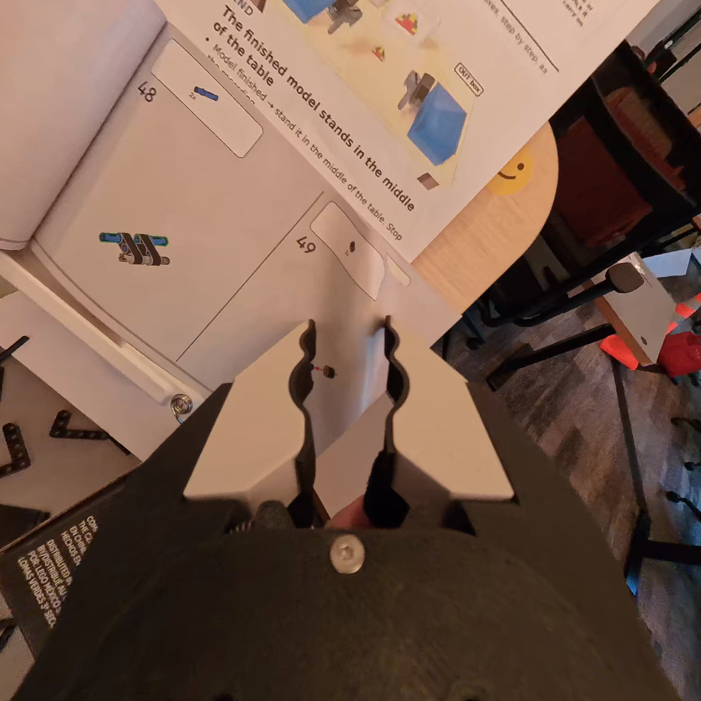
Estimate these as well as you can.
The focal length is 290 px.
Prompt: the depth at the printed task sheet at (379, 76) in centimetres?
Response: 13.3 centimeters

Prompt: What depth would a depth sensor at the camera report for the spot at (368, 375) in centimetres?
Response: 16.2 centimeters

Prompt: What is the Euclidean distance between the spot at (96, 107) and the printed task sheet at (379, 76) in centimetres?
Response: 12.9 centimeters

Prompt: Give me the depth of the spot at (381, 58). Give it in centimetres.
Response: 13.2 centimeters

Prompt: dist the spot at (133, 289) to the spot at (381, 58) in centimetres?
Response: 16.0 centimeters

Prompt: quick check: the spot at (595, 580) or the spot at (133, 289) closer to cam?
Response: The spot at (595, 580)

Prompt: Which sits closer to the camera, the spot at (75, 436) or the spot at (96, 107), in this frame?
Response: The spot at (96, 107)

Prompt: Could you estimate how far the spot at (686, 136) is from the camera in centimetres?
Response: 59.5 centimeters

